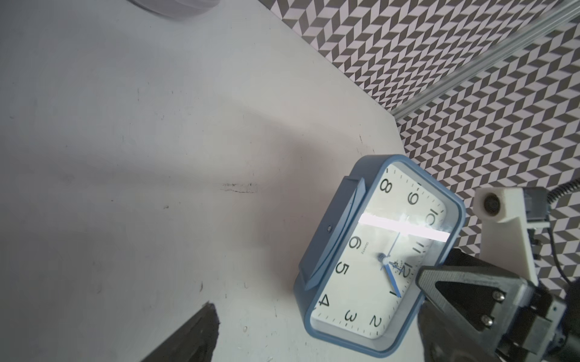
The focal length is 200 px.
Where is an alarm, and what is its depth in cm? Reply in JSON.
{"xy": [393, 219], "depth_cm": 18.0}
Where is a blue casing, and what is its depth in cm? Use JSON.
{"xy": [351, 198], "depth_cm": 15.7}
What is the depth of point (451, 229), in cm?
19.3
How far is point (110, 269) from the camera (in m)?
0.122
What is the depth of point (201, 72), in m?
0.217
